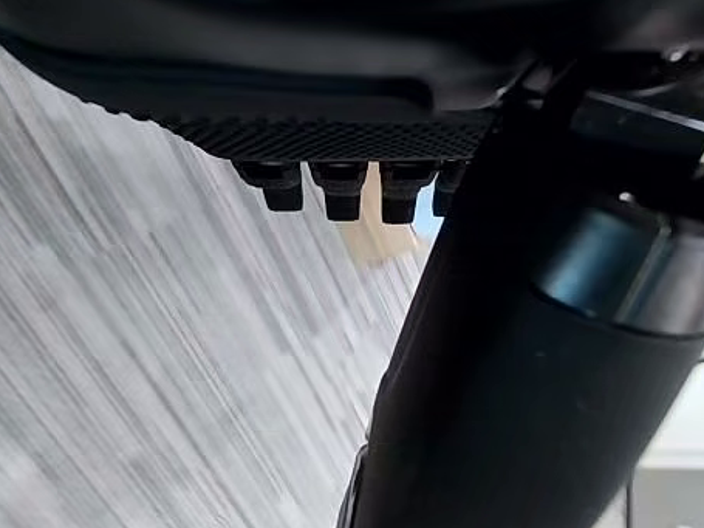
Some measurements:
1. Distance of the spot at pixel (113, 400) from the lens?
68.7 centimeters
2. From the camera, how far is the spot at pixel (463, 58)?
4.9 centimeters
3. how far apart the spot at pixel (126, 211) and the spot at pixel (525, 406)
77.9 centimeters
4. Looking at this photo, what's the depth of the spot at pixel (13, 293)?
60.7 centimeters
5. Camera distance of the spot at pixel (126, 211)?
73.9 centimeters
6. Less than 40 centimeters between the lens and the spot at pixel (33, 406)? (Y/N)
N
